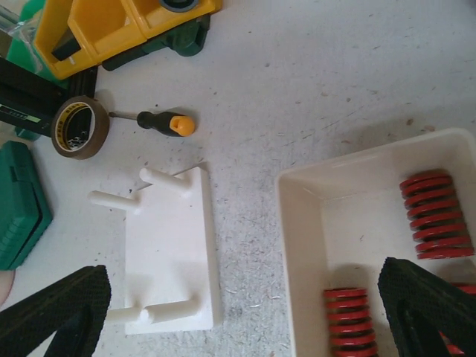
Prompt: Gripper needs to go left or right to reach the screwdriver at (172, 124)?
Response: left

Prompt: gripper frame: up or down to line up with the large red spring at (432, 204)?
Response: down

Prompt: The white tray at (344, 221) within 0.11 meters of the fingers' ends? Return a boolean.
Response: false

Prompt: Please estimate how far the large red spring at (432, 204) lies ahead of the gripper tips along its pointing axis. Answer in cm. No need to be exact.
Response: 8 centimeters

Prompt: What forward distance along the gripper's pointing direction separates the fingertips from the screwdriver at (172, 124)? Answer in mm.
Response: 246 millimeters

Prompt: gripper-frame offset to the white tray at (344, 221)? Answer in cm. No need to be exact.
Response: 8 centimeters to the right, 6 centimeters down and 12 centimeters forward

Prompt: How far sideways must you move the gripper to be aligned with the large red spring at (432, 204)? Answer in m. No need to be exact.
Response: 0.12 meters to the right

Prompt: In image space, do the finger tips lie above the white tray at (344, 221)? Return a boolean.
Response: false

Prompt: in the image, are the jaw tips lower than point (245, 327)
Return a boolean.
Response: false

